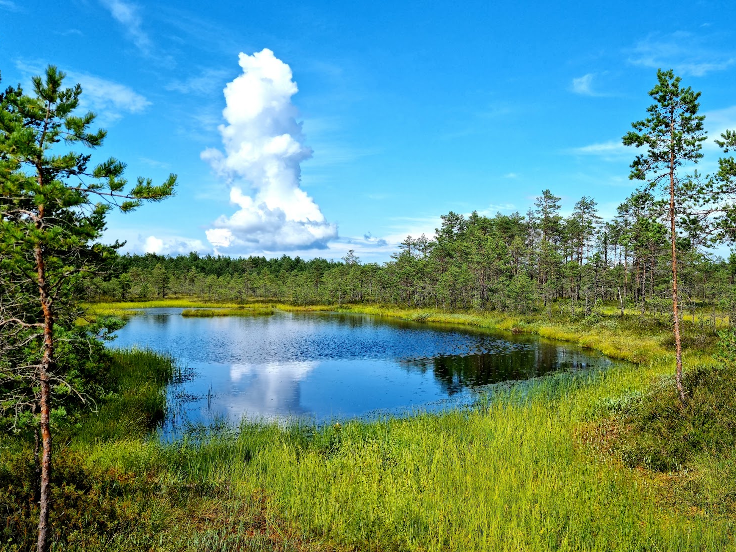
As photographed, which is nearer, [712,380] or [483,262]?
[712,380]

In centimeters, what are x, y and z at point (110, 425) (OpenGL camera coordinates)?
(-736, -429, -1114)

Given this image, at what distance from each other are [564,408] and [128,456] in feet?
41.2

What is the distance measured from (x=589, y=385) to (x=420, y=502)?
13.4 meters

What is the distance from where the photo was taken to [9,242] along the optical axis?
14.1 feet

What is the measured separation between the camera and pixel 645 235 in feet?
42.0

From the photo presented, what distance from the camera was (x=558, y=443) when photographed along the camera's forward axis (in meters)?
9.83

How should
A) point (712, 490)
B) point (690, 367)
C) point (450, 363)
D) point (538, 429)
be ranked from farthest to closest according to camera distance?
point (450, 363) → point (690, 367) → point (538, 429) → point (712, 490)

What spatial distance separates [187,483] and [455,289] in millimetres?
64369

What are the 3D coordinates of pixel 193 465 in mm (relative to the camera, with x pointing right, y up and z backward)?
(-4113, -4466, -9194)

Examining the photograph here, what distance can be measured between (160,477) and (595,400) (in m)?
13.9

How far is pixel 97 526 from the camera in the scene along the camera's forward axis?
5.73m

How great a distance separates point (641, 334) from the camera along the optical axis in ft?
107

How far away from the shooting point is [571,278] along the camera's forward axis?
194 feet

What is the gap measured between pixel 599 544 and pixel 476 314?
177ft

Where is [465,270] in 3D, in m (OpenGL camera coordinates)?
(15.94, 0.91, -64.00)

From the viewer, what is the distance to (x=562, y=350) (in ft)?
106

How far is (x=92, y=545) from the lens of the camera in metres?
5.21

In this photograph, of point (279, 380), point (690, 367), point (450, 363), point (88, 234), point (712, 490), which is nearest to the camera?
point (88, 234)

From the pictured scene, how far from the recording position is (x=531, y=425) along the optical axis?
36.0ft

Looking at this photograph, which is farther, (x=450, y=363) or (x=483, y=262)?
(x=483, y=262)

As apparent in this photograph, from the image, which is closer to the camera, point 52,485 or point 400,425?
point 52,485

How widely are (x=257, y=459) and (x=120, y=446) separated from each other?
3.14 metres
